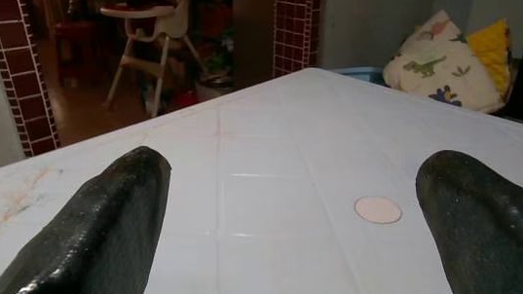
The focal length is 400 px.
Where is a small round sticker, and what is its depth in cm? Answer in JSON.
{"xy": [378, 210], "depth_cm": 41.9}
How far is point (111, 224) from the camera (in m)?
0.066
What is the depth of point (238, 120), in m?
0.642
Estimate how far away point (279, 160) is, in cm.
51.9
